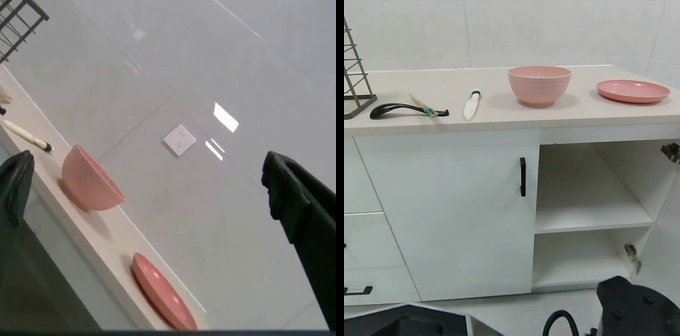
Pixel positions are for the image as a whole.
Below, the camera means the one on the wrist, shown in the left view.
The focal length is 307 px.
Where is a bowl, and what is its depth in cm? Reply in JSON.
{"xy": [89, 179], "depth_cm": 53.7}
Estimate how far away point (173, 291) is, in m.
0.63
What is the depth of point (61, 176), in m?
0.60
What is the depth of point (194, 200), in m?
1.04
